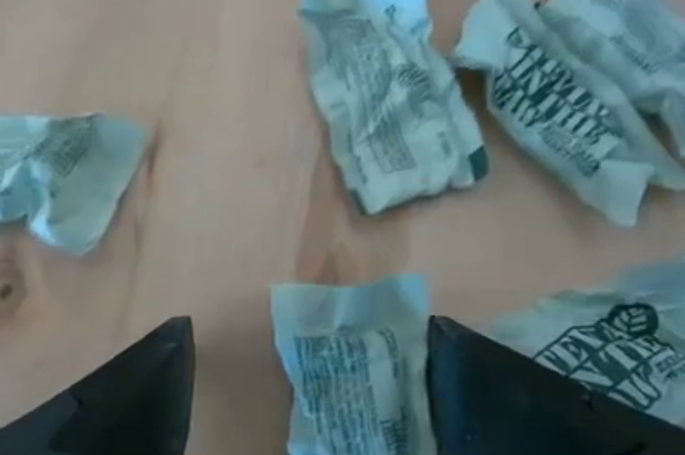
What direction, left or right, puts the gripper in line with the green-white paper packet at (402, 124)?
right
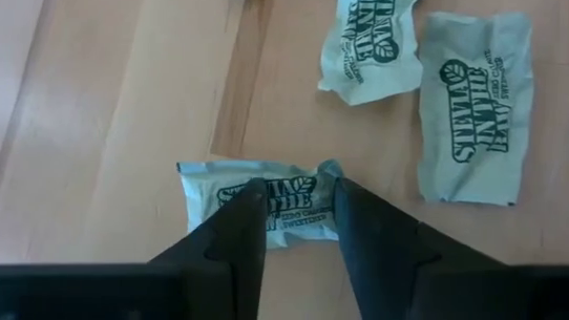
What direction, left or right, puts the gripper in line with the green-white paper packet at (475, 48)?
right
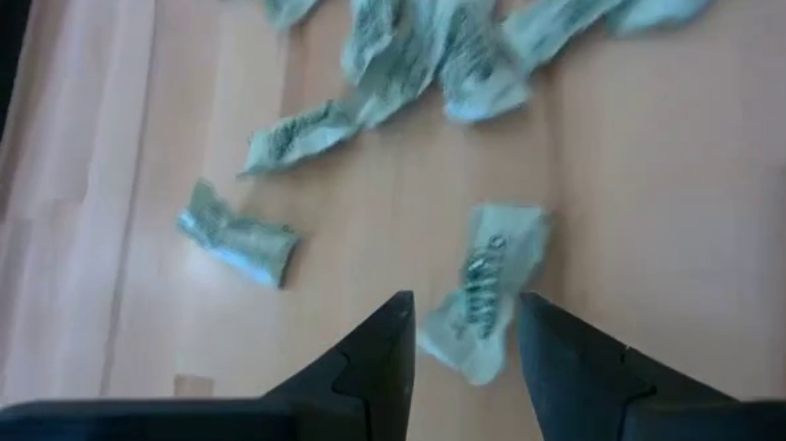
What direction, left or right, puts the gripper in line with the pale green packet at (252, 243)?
left
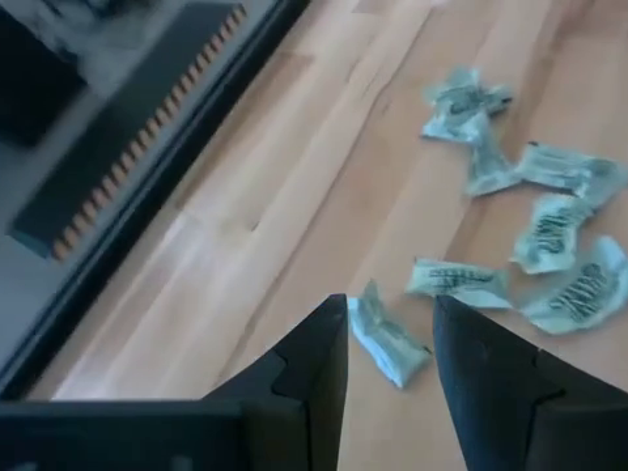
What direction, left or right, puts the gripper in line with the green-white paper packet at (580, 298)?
right
